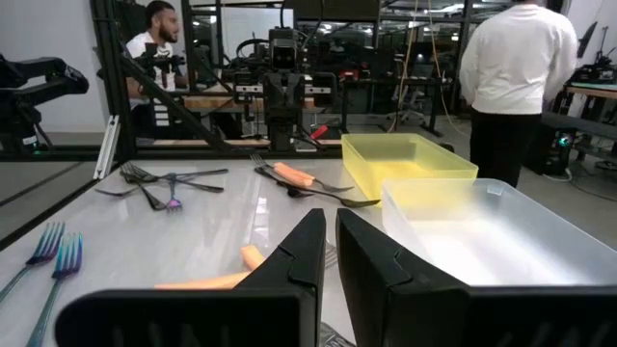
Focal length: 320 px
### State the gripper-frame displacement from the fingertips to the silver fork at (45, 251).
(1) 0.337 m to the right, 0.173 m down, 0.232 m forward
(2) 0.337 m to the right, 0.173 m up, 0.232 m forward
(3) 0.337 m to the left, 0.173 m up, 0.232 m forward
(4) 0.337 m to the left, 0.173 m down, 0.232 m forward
(4)

